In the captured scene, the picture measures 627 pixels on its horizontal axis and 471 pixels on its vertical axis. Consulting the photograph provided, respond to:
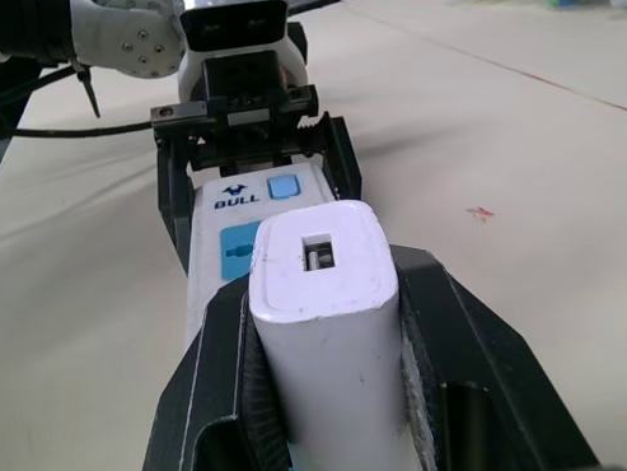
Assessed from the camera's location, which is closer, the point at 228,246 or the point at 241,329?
the point at 241,329

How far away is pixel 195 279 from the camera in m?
0.17

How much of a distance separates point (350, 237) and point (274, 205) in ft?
0.36

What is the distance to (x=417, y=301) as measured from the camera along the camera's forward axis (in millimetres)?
74

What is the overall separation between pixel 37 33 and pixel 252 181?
148 millimetres

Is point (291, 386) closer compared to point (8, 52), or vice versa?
point (291, 386)

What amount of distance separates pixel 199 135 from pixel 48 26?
10.5cm

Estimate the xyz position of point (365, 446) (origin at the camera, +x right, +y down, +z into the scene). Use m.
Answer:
(0.008, 0.034, 0.080)

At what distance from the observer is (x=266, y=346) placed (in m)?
0.07

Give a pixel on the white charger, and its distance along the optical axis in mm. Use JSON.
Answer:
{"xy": [332, 334], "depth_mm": 70}

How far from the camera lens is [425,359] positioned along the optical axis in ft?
0.21

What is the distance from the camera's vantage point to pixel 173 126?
0.21 metres

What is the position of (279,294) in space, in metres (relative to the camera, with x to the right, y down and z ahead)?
(-0.005, 0.009, 0.074)

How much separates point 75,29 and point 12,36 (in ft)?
0.10

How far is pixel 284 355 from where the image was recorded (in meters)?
0.07

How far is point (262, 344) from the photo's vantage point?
0.07 meters

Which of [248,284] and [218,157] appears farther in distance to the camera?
[218,157]

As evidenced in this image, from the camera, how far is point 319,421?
3.05 inches
